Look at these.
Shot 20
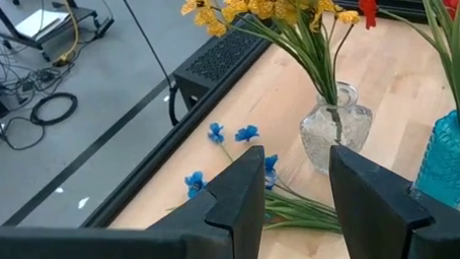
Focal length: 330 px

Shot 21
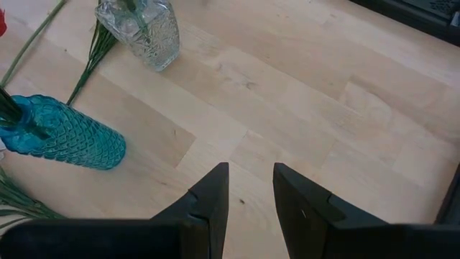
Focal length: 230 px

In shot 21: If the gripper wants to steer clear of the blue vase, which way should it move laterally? right
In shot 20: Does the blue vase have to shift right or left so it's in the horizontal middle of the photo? left
